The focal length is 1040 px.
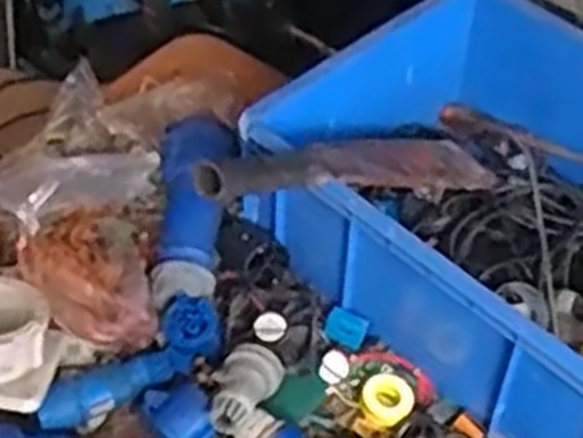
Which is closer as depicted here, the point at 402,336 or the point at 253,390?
the point at 253,390

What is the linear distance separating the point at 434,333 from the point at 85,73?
532 mm

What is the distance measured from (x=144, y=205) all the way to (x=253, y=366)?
25.9 centimetres

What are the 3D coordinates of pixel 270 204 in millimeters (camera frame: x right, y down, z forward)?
(-20, -14, 1028)

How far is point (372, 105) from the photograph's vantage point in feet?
3.63

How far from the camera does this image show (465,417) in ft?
3.07

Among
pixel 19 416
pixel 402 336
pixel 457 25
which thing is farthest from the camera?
pixel 457 25

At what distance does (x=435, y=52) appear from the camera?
1138 mm

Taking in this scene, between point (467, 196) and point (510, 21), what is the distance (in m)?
0.23

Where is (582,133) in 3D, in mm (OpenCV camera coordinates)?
(324, -95, 1150)

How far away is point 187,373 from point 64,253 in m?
0.15

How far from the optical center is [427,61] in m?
1.14

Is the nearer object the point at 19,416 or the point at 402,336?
the point at 19,416

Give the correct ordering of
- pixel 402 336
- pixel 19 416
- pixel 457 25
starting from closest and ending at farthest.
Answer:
1. pixel 19 416
2. pixel 402 336
3. pixel 457 25

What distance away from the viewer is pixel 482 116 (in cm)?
121.9

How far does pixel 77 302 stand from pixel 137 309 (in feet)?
0.17

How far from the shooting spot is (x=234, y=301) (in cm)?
100.1

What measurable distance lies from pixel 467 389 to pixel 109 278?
33.7 cm

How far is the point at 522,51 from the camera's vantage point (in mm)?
1154

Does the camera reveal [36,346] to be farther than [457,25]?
No

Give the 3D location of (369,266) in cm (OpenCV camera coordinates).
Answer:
(7.4, 4.5, 97.6)

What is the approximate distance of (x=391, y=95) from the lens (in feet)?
3.67

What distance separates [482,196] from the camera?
103.2cm
